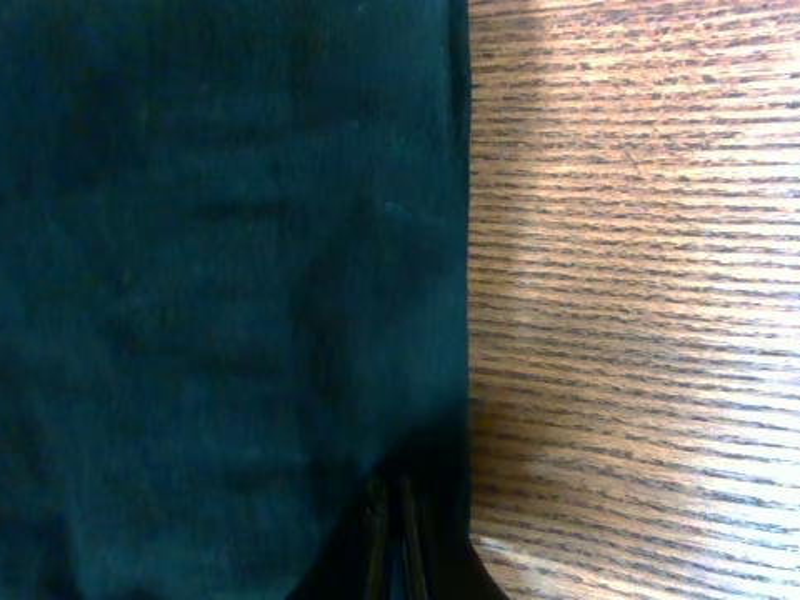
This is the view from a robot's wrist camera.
(1) Is the separation between the dark cloth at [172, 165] and the tool tip below 5 cm? True or false?
Solution: false
